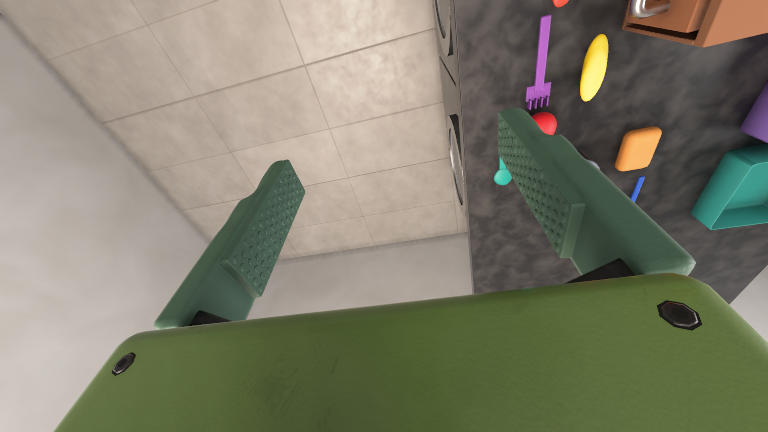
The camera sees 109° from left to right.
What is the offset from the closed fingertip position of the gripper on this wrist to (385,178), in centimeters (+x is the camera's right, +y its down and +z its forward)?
(0.6, -20.1, 157.2)

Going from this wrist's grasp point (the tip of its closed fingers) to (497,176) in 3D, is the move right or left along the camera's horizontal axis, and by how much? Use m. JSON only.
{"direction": "right", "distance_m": 0.253}

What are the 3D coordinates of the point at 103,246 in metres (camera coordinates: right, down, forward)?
(-1.471, 0.160, 1.459)

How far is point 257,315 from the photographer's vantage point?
1.88m

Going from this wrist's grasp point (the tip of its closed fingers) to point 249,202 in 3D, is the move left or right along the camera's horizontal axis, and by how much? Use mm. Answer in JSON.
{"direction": "left", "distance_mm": 61}

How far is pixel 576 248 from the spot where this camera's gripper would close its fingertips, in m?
0.09

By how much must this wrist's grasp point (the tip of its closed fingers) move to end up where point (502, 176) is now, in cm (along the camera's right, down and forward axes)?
(26.4, -5.8, 48.4)

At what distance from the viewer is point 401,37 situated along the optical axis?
1.24 metres

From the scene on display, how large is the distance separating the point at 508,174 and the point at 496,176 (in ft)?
0.08

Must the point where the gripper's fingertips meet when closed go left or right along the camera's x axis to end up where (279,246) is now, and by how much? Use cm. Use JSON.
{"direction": "left", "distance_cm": 5.0}

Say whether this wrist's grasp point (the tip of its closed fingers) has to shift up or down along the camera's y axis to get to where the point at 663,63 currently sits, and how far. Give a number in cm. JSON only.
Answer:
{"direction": "up", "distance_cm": 23.4}

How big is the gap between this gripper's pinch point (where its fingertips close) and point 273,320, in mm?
105

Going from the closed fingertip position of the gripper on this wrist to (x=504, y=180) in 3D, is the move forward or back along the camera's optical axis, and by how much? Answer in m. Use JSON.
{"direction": "forward", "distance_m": 0.491}

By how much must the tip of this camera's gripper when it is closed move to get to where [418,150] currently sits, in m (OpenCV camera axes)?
(0.193, -0.343, 1.443)

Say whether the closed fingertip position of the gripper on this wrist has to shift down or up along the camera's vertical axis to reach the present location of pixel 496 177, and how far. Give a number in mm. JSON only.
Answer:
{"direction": "up", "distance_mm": 57}

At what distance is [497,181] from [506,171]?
0.03 m

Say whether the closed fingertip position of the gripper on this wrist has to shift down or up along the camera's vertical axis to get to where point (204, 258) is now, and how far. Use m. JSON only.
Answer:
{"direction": "down", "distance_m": 0.045}

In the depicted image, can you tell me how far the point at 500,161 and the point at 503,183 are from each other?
57mm

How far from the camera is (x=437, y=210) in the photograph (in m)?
1.86

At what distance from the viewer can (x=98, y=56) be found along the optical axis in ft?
4.36
